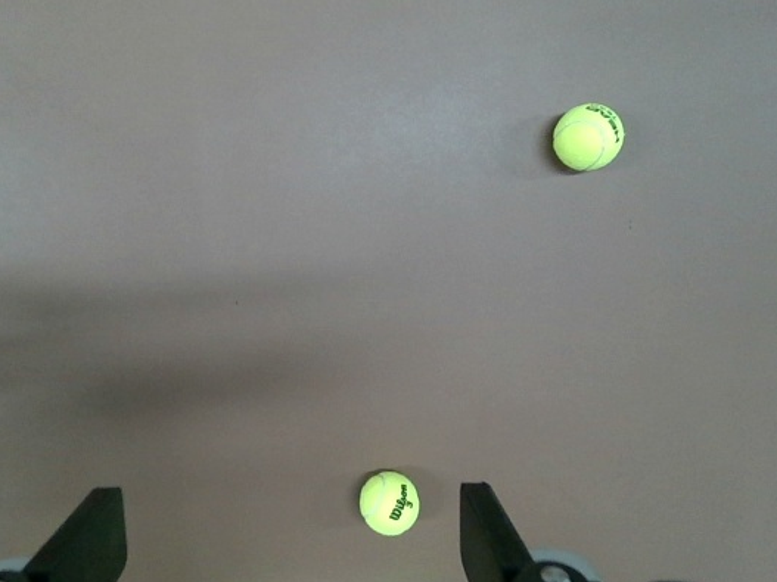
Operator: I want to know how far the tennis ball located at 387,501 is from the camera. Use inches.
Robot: 24.9
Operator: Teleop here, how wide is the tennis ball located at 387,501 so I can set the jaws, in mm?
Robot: 70
